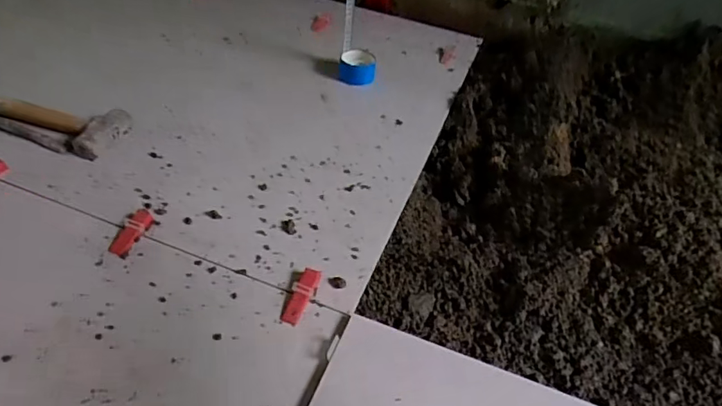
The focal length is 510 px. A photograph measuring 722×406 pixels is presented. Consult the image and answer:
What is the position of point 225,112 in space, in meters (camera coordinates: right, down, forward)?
(-0.253, -0.169, 0.956)

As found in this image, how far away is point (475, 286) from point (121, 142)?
610 millimetres

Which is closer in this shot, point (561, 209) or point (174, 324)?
point (174, 324)

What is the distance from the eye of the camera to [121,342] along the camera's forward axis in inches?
23.85

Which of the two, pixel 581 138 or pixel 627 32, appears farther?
pixel 627 32

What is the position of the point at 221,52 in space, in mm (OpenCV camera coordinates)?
(-303, -326, 1110)

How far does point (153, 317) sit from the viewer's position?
632 millimetres

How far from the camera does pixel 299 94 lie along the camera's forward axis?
1.006 meters

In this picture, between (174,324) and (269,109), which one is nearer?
(174,324)

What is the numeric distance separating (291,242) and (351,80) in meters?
0.439

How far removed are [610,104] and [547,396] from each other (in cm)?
75.7

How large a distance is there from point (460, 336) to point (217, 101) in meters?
0.628

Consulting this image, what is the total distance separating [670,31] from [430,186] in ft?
2.128

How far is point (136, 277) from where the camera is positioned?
0.672 metres

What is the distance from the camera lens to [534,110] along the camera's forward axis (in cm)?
98.2

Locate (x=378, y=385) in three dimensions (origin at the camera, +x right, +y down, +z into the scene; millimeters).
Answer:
(20, 207, 581)

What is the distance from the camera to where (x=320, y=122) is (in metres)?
0.953

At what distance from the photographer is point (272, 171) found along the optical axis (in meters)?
0.846

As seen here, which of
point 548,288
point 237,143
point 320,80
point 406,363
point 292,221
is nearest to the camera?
point 406,363

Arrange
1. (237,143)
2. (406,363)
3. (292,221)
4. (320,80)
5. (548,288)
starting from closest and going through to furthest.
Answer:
(406,363) → (548,288) → (292,221) → (237,143) → (320,80)

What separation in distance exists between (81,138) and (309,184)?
36.7 centimetres

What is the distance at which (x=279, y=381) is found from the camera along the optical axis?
586 mm

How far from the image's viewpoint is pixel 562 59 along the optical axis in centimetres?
107.6
